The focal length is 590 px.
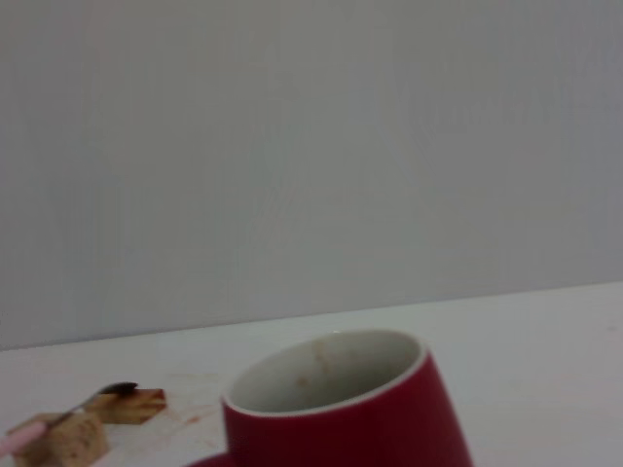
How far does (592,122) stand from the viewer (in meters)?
0.48

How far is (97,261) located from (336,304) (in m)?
0.29

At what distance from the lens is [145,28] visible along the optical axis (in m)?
0.57

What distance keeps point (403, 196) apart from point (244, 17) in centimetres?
21.8

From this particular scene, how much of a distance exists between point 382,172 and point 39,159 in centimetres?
38.8

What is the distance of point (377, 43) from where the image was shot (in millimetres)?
513

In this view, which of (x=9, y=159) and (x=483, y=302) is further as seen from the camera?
(x=9, y=159)

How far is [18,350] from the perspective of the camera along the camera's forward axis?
0.76 metres

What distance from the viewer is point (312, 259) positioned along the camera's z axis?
598 mm

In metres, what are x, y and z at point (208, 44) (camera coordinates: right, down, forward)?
(-0.103, -0.180, 0.560)

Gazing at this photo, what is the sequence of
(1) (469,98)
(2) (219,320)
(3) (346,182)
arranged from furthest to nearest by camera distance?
(2) (219,320) > (3) (346,182) > (1) (469,98)

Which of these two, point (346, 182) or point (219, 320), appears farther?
point (219, 320)

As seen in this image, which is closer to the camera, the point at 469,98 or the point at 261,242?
the point at 469,98

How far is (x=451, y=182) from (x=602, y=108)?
0.435 ft

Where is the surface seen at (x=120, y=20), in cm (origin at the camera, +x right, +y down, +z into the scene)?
(-19.3, -20.9, 58.2)

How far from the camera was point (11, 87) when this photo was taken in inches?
25.38

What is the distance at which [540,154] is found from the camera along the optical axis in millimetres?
503

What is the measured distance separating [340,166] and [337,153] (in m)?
0.01

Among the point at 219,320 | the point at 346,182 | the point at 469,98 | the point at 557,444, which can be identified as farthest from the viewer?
the point at 219,320

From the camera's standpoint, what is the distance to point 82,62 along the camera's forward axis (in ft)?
2.00

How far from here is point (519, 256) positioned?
1.752 feet

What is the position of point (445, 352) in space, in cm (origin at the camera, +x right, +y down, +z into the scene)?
(9.6, 8.9, 44.4)

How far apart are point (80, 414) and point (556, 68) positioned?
0.44 metres
